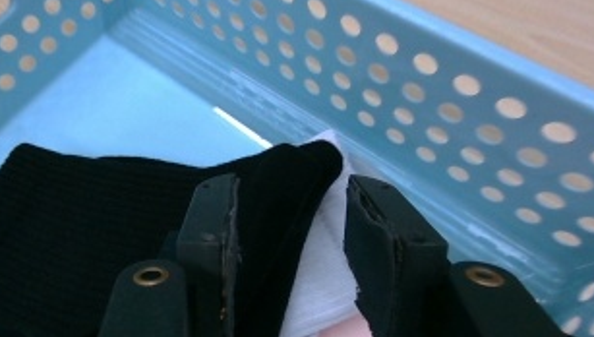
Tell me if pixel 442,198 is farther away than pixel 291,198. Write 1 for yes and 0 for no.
1
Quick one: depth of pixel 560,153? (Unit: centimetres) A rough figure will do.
About 14 centimetres
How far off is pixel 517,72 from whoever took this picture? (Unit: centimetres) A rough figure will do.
About 13 centimetres
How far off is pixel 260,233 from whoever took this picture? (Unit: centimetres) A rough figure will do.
About 14 centimetres
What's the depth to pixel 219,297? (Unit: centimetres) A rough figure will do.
About 7 centimetres
